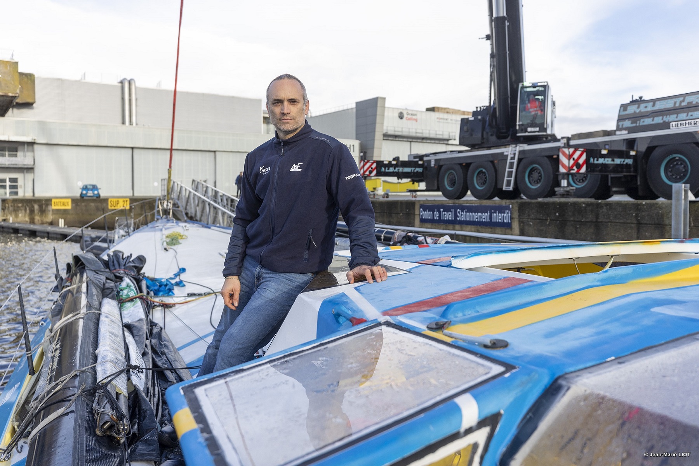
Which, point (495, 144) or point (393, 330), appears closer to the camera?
point (393, 330)

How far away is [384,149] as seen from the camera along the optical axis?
42.7m

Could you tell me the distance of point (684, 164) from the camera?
8.12 m

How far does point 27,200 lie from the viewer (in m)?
24.8

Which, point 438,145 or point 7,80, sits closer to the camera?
point 7,80

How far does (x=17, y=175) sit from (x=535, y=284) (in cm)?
3470

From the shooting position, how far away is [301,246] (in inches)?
85.2

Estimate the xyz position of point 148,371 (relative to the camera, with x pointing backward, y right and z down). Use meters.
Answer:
(-3.14, -1.30, 0.89)

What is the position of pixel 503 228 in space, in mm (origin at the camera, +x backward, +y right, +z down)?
(-9539, 3026, -95)

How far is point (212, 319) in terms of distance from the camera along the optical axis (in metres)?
4.87

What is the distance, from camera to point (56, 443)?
6.45 ft

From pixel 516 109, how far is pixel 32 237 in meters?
20.6

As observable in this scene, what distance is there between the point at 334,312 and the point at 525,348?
0.73 meters

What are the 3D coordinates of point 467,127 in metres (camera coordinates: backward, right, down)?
(-12.81, 3.10, -2.78)

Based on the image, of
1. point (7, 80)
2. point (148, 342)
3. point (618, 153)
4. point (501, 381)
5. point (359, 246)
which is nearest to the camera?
point (501, 381)

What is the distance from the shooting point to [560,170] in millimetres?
8992

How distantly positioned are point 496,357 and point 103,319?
10.7 ft

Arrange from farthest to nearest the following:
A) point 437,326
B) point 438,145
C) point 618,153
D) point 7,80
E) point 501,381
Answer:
point 438,145 → point 7,80 → point 618,153 → point 437,326 → point 501,381

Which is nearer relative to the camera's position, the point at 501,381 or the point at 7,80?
the point at 501,381

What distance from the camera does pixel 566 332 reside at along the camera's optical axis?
4.13 feet

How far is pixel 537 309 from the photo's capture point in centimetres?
147

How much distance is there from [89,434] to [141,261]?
162 inches

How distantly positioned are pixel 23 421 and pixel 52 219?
26.6m
